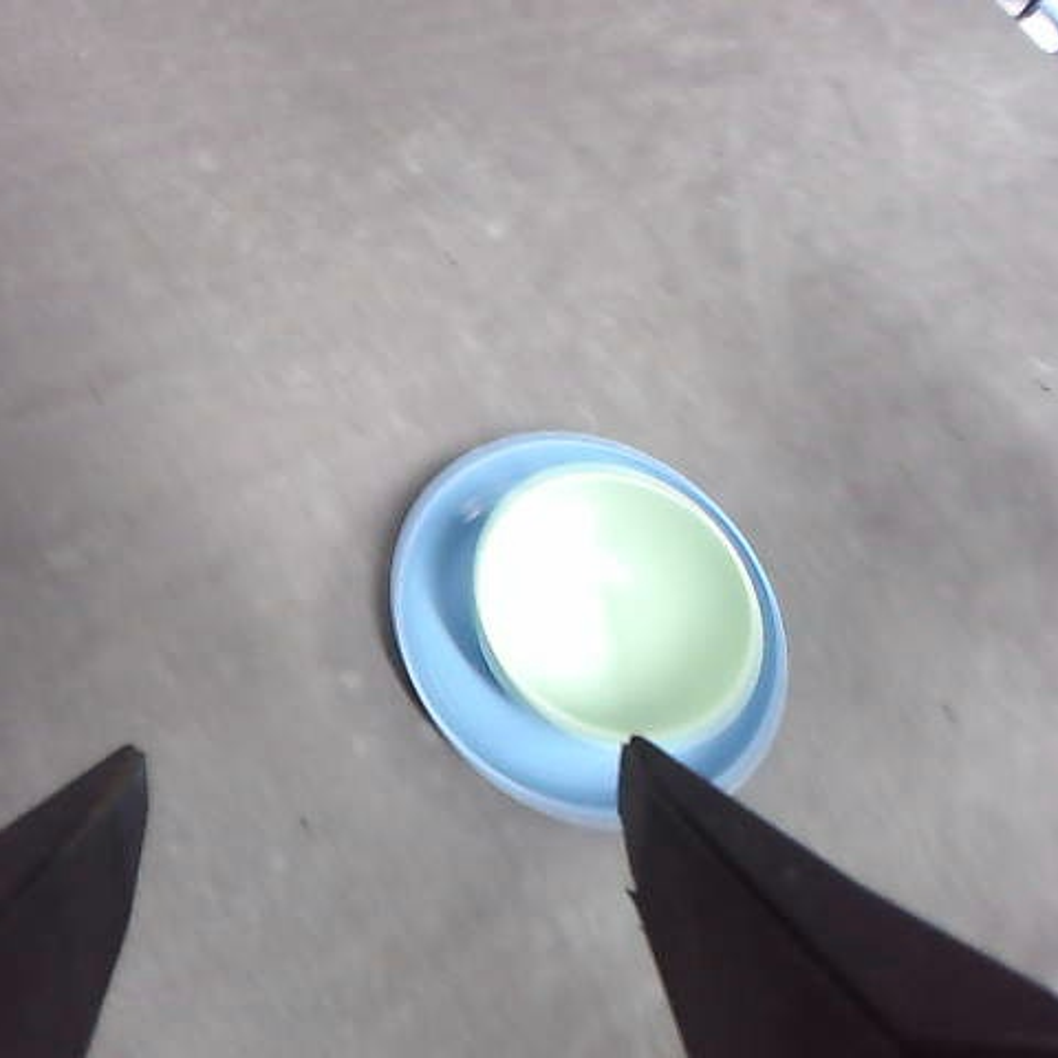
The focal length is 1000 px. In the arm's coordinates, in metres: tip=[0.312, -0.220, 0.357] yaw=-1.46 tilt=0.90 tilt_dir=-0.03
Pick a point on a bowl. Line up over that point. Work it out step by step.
Bowl: pixel (618, 602)
Spot straight below the gripper: (255, 1016)
Offset right in the picture ≈ 0.174 m
Offset up in the picture ≈ 0.193 m
Picture right, in the arm's axes = (cos(yaw), sin(yaw)) = (cos(-1.46), sin(-1.46)) = (0.111, -0.994)
Picture up, in the arm's axes = (-sin(yaw), cos(yaw)) = (0.994, 0.111)
Move = offset right × picture right + offset up × picture up = 0.174 × (0.111, -0.994) + 0.193 × (0.994, 0.111) = (0.211, -0.152) m
New position = tip + move = (0.312, -0.220) + (0.211, -0.152) = (0.523, -0.372) m
Distance to move = √(0.211² + (-0.152)²) = 0.260 m
Lined up to begin with (within 0.02 m)? 0.260 ≥ 0.02, so no
